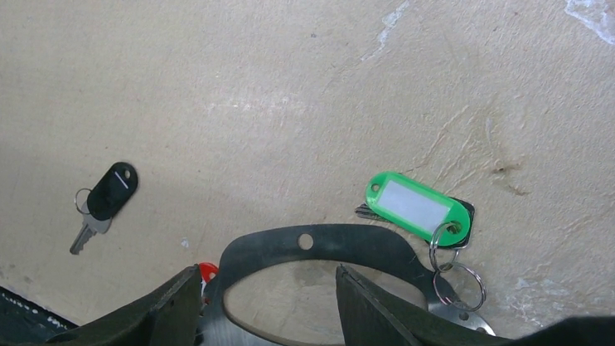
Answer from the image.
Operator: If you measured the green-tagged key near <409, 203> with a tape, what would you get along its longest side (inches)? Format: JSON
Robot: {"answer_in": 1.9}
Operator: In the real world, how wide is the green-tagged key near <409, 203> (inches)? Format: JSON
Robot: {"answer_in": 0.8}
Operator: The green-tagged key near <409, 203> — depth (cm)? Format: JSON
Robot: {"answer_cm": 16.9}
